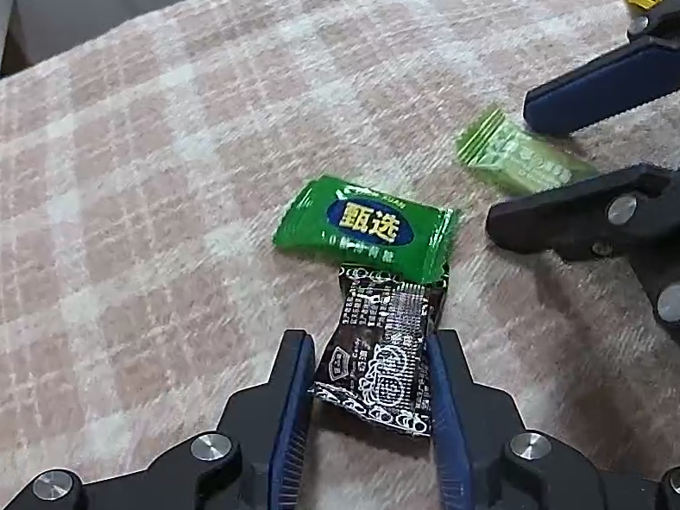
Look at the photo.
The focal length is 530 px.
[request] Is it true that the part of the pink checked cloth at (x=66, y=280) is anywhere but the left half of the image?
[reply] no
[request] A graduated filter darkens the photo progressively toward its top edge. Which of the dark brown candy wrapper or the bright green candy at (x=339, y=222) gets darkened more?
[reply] the bright green candy
